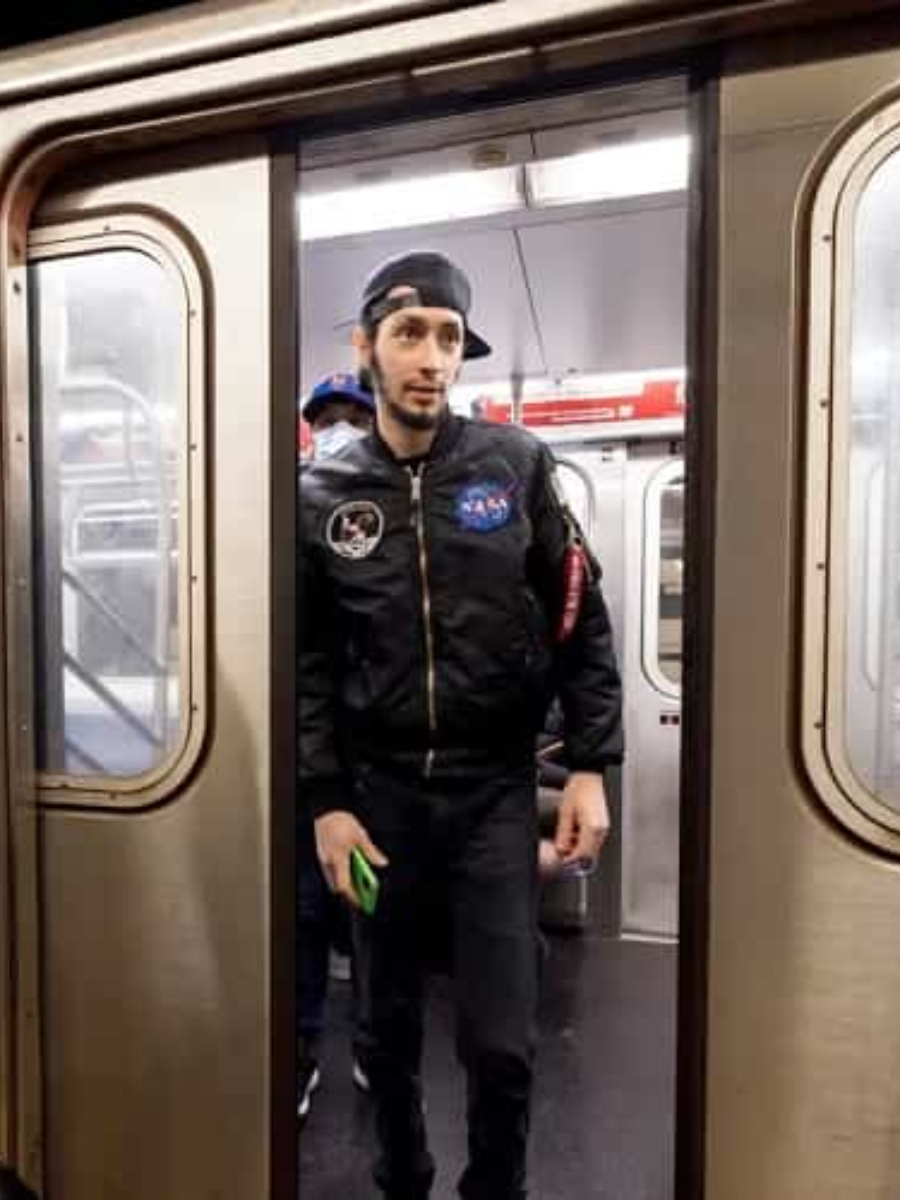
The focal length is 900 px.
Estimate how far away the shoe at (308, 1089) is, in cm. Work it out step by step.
Opposite edges: (311, 1064), (305, 1120)
Physical size across the view ≈ 16.8 cm
Size in pixels = √((311 - 305)² + (1120 - 1064)²) = 56 px
Distance = focal length · physical size / size in pixels = 900 · 16.8 / 56 = 270.0 cm
